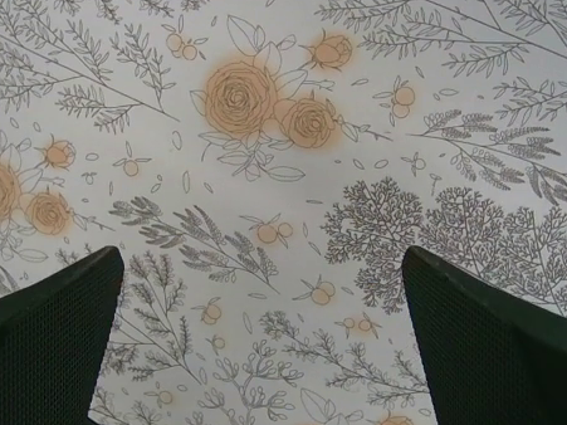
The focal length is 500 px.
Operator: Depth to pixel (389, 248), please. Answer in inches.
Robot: about 10.9 inches
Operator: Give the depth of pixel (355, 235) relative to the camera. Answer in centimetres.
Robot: about 27.8 centimetres
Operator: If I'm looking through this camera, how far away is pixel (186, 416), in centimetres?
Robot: about 31.9 centimetres
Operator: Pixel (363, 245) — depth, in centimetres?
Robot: about 27.8 centimetres
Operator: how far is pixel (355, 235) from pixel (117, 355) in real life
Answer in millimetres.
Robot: about 171 millimetres
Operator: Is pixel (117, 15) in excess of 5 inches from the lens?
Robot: yes
